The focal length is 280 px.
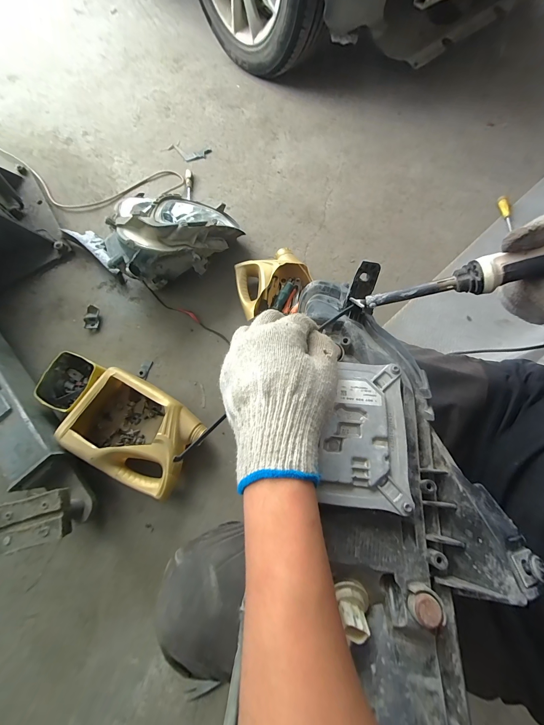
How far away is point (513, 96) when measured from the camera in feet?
3.445

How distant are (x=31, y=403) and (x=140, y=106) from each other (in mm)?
1289

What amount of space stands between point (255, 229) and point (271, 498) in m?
0.910

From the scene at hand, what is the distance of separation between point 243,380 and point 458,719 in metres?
0.248

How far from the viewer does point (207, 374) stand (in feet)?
2.465

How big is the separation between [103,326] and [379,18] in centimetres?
139.2

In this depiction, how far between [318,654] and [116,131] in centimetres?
160.3

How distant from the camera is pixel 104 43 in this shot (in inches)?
52.12

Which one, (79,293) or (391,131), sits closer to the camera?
(79,293)

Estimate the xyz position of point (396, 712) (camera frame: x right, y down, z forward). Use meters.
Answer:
(0.074, 0.207, 0.170)

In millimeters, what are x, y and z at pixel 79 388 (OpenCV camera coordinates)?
(-514, 66, 735)

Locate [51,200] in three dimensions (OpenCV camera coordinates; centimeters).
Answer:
(-80.1, -58.7, 97.7)

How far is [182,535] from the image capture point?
648 mm

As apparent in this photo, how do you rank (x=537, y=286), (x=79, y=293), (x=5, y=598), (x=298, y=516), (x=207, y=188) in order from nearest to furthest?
(x=298, y=516), (x=537, y=286), (x=5, y=598), (x=79, y=293), (x=207, y=188)

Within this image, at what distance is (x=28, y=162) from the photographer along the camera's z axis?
1.057 m

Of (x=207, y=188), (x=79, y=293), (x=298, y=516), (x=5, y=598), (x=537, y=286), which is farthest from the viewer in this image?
(x=207, y=188)

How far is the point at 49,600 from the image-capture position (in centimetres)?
61.2

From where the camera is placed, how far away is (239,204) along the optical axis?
3.099 ft

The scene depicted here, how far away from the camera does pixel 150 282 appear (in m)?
0.810

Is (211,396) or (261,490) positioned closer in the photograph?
(261,490)

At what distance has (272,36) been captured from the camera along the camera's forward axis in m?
0.984

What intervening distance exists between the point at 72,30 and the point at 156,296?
5.930 ft

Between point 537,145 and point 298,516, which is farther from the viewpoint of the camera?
point 537,145
